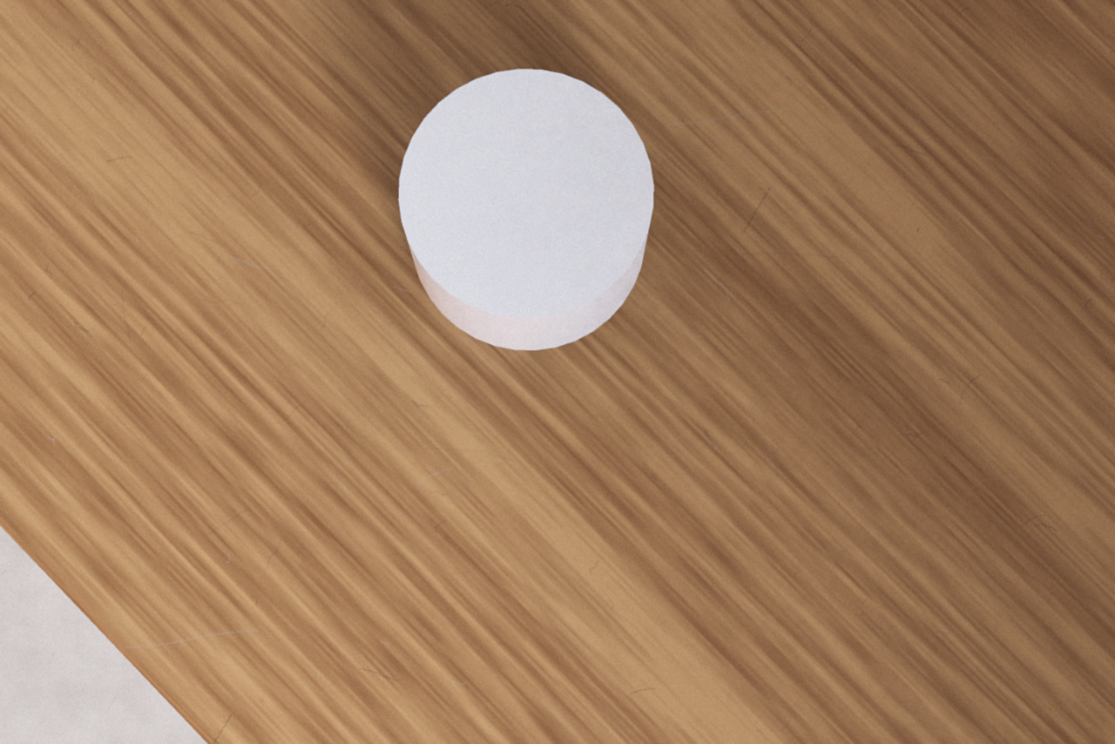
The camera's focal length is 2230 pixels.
What distance separates the spot at (393, 541) from the cylinder at (526, 207)?
Options: 5 cm | 9 cm
9 cm
I'd like the distance from the camera to the spot at (485, 230).
Options: 226 cm | 47 cm | 103 cm | 493 cm
47 cm
Tell me how far into the scene the cylinder at (526, 207) sits, measured from the camera.
Options: 25 cm | 47 cm
47 cm
If I'm looking through this camera, how far away is the spot at (571, 328)?
Options: 105 cm | 49 cm | 23 cm
49 cm
how far away is the spot at (24, 266) from the spot at (485, 230)
Options: 12 cm | 23 cm
12 cm
distance from camera to the spot at (437, 132)?
Options: 34 cm | 48 cm
48 cm
Please tell me the depth of the spot at (24, 266) as seen from the camera.
Options: 51 cm | 109 cm
51 cm
So how far away from us is the spot at (292, 348) in this picture?
Options: 51 cm | 86 cm
51 cm
